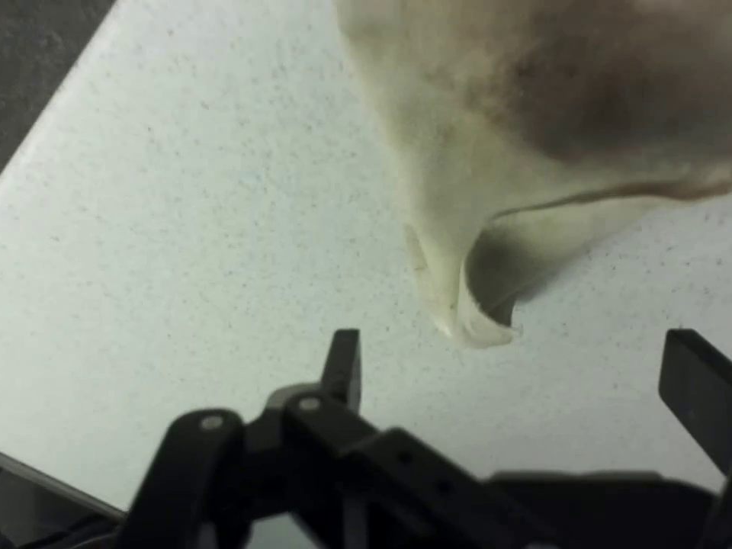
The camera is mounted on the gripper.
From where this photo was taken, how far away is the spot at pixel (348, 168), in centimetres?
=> 24.5 centimetres
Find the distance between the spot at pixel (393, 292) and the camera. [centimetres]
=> 29.1 centimetres
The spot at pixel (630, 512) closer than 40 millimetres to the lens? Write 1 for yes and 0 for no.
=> 0
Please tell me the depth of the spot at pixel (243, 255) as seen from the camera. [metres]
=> 0.292 metres
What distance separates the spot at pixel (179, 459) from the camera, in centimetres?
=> 10.0 centimetres
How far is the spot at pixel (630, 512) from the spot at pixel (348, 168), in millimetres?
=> 187 millimetres
